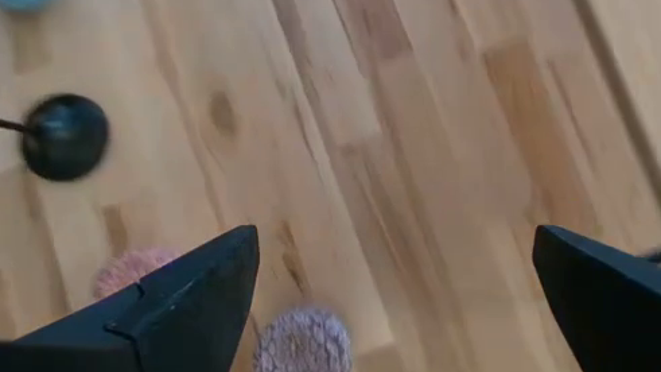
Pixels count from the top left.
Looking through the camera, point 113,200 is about 343 millimeters away.
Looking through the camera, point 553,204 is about 299 millimeters away.
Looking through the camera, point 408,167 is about 314 millimeters away.
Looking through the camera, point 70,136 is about 330 millimeters away.
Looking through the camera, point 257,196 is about 328 millimeters away.
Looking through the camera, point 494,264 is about 302 millimeters away.
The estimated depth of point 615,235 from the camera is 291 millimeters.
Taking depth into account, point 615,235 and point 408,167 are 153 millimeters apart.
